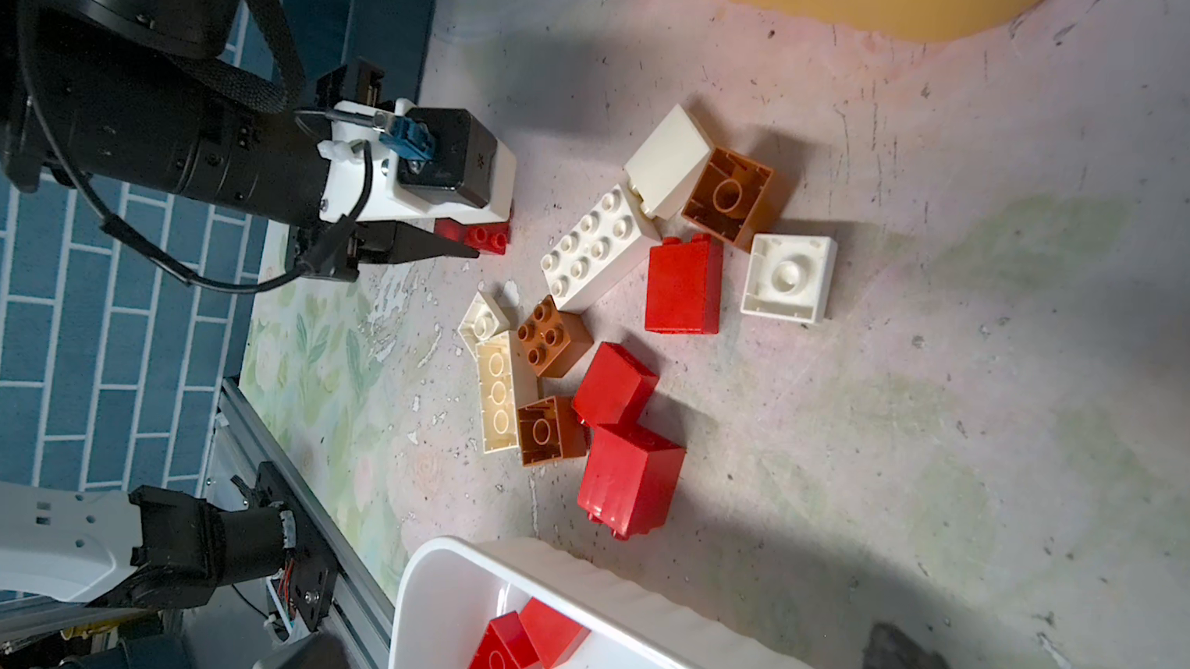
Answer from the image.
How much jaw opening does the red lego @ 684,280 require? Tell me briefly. It's about 3.4 cm across.
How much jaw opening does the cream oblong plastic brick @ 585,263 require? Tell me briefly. It's about 3.8 cm across.
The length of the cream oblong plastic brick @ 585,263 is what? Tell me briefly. 6.5 cm end to end.
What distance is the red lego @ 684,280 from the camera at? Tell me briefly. Roughly 24.3 cm.
